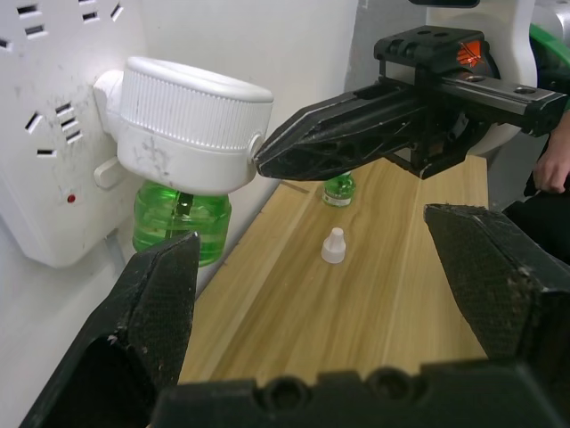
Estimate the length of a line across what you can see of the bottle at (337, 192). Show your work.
Real size ≈ 5.1 cm
Endpoints: (322, 199), (354, 185)
Size in pixels = √((354 - 322)² + (199 - 185)²) = 35 px
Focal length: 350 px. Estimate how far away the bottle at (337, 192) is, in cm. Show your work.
Distance from the camera = focal length · real size / size in pixels = 350 · 5.1 / 35 = 51.0 cm
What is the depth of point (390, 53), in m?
0.148
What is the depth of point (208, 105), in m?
0.116
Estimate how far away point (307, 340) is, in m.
0.356
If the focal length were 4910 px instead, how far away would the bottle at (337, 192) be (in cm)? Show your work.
Distance from the camera = focal length · real size / size in pixels = 4910 · 5.1 / 35 = 715.5 cm
